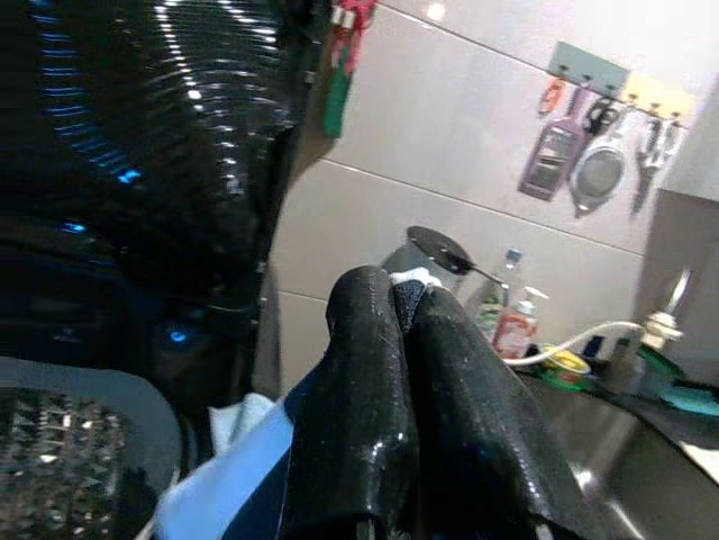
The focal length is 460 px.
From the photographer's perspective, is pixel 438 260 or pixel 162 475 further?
pixel 438 260

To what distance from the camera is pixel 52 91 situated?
0.380 meters

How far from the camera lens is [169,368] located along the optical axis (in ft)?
1.816

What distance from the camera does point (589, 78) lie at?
2.610 ft

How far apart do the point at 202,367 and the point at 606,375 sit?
0.912 m

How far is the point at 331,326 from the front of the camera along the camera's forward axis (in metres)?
0.079

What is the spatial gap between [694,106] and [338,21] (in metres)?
0.685

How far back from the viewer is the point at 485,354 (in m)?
0.069

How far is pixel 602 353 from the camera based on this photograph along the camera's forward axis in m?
1.023

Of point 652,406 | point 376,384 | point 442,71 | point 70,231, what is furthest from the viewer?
point 652,406

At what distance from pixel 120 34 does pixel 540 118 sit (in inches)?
26.79

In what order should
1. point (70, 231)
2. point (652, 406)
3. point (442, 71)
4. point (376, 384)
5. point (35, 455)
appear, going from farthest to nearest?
point (652, 406)
point (442, 71)
point (35, 455)
point (70, 231)
point (376, 384)

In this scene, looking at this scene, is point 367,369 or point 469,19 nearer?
point 367,369

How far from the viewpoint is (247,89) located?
417 millimetres

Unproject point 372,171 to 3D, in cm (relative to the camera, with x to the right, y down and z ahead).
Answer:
(2.1, -16.4, 79.5)

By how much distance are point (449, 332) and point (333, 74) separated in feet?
2.328

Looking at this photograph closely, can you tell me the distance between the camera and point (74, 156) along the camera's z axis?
1.301 ft

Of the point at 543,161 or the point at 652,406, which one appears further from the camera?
the point at 652,406

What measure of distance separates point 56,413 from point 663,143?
1120 millimetres

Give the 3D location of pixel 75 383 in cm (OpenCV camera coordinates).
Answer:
(-38.5, 15.9, 61.1)

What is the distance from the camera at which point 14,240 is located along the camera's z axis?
46.2 centimetres

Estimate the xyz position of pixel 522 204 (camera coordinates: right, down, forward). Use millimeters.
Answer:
(310, -117, 864)

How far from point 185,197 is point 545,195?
0.683m
